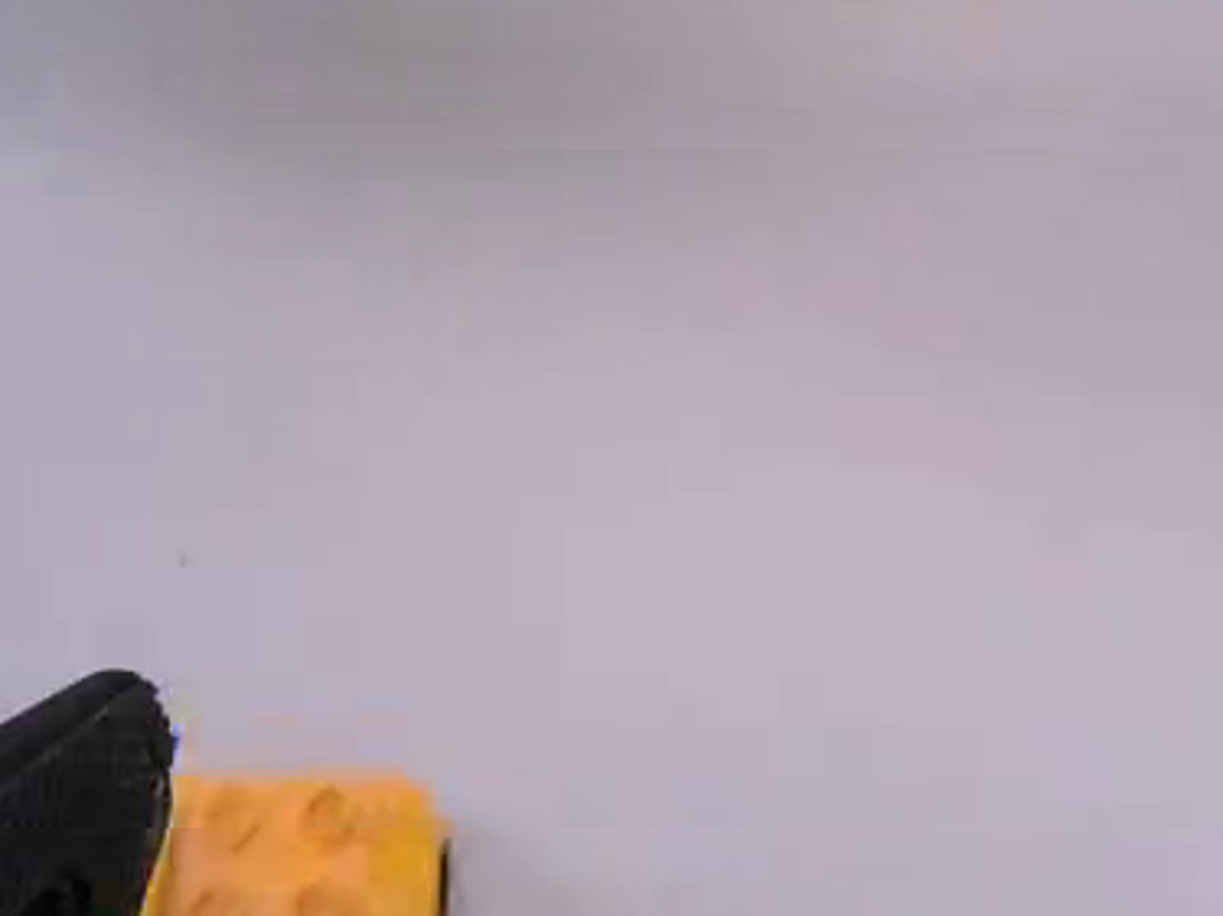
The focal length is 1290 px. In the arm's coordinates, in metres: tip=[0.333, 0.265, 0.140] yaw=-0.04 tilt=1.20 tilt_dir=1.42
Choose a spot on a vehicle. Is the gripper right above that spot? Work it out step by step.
Vehicle: pixel (298, 907)
Spot straight below the gripper: below the image
Error right in the image ≈ -0.042 m
Error up in the image ≈ 0.024 m
Image right, in the arm's axes = (cos(yaw), sin(yaw)) = (cos(-0.04), sin(-0.04)) = (0.999, -0.040)
Image up, in the arm's axes = (-sin(yaw), cos(yaw)) = (0.040, 0.999)
Move = error right × image right + error up × image up = -0.042 × (0.999, -0.040) + 0.024 × (0.040, 0.999) = (-0.041, 0.026) m
New position = tip + move = (0.333, 0.265) + (-0.041, 0.026) = (0.292, 0.291) m
Distance to move = √((-0.041)² + 0.026²) = 0.049 m
Lined up (within 0.02 m)? 0.049 ≥ 0.02, so no
